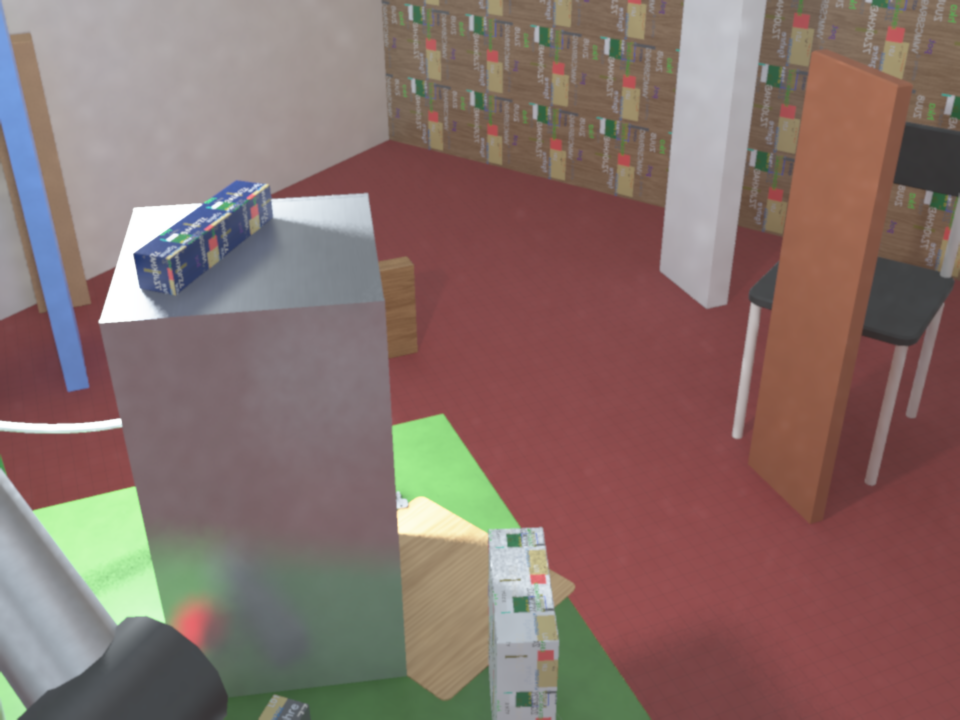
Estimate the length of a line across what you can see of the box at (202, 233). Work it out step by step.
Physical span ~ 5.5 cm
Opposite edges: (188, 214), (220, 259)
Span in the image = sqrt((220 - 188)**2 + (259 - 214)**2) = 55 px
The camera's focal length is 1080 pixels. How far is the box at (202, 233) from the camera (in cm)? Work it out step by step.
Distance from the camera = focal length * physical span / span in the image = 1080 * 5.5 / 55 = 108.0 cm
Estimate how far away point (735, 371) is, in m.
3.362
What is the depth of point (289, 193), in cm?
459.6
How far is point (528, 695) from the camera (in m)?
1.070
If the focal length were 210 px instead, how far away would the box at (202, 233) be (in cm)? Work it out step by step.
Distance from the camera = focal length * physical span / span in the image = 210 * 5.5 / 55 = 21.0 cm
